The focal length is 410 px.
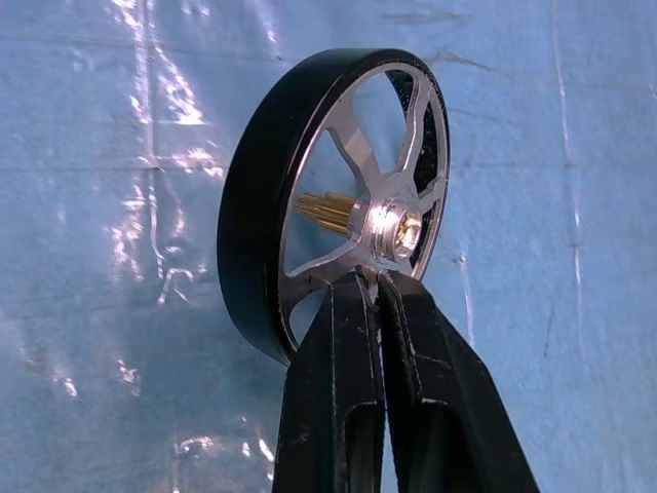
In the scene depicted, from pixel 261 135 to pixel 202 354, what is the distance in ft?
0.221

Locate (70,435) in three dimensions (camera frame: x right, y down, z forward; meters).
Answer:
(-0.066, 0.049, 0.104)

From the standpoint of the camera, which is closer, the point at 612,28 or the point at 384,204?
the point at 384,204

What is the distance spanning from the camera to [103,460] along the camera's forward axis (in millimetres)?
106

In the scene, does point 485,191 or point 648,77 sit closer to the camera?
point 485,191

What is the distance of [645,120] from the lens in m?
0.201

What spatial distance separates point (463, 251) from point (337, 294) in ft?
0.290

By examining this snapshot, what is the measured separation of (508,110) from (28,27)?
0.560 ft

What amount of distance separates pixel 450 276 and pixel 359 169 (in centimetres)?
6.6

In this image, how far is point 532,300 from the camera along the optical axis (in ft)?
0.534

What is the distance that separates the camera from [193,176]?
0.400ft

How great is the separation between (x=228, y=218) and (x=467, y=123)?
0.116 metres

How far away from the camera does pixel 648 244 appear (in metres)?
0.192

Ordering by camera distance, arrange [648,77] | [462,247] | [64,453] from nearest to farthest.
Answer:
[64,453], [462,247], [648,77]

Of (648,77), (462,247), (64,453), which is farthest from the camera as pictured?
(648,77)

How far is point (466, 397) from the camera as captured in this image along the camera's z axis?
62mm

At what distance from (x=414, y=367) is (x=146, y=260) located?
3.29 inches

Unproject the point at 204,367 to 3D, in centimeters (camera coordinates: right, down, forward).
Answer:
(-3.5, 3.5, 11.7)

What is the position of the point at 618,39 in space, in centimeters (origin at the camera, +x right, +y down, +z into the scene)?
(14.8, -10.5, 20.0)

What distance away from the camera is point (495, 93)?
6.60 inches

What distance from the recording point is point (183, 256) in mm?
118

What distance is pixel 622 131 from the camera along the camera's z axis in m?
0.194

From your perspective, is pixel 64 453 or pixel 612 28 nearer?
pixel 64 453
